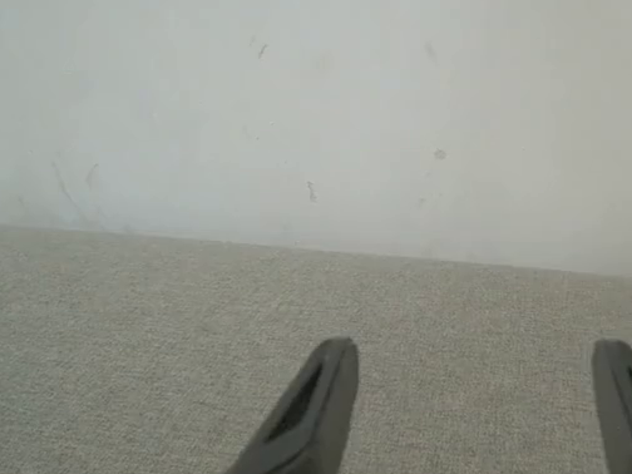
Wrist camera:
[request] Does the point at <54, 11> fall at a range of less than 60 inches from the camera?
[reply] Yes
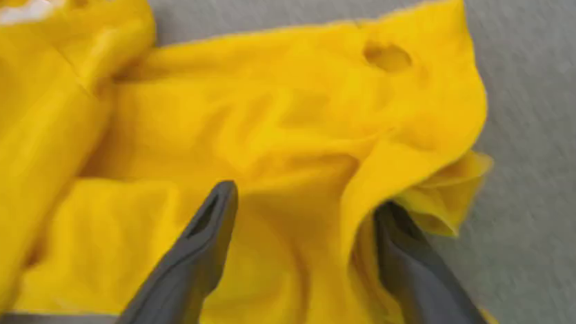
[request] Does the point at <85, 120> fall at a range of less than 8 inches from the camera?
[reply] Yes
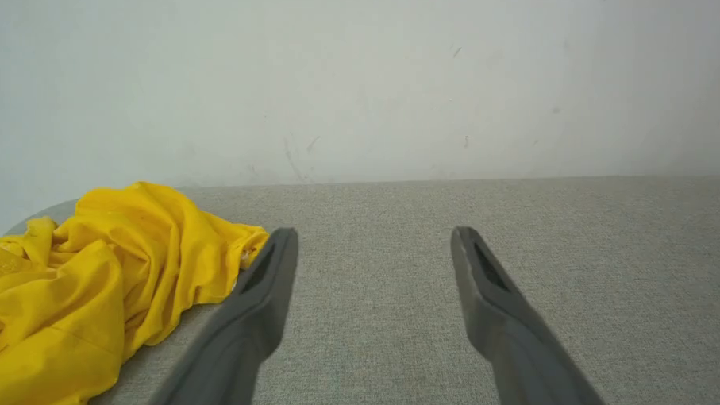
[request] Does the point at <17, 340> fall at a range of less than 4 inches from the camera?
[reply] No
